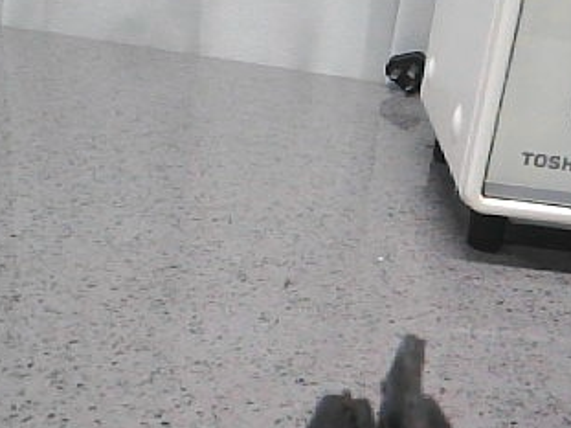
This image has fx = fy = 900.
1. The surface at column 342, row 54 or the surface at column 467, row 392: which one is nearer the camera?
the surface at column 467, row 392
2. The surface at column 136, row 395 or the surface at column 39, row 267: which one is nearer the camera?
the surface at column 136, row 395
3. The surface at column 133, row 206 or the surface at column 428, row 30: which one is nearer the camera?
the surface at column 133, row 206
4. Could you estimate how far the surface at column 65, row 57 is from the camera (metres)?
0.698 metres
